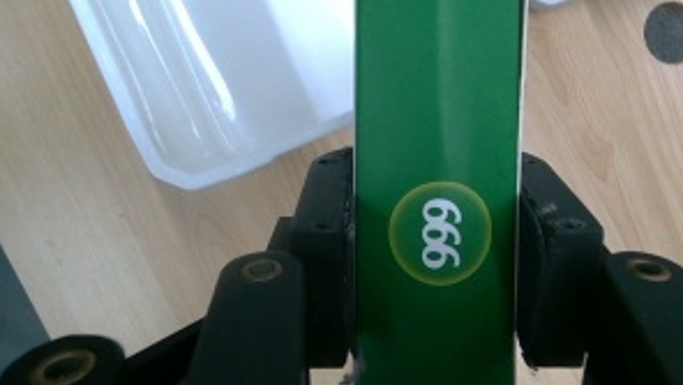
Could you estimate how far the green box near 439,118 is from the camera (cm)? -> The camera is 8 centimetres from the green box near 439,118.
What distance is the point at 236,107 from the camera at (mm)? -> 356 millimetres from the camera.
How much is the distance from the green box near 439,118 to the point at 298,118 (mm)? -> 284 millimetres or so.
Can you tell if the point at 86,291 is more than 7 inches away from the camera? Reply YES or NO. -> YES.
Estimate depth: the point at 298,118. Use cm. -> 36 centimetres, roughly.
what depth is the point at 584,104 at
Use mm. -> I'd say 368 millimetres.
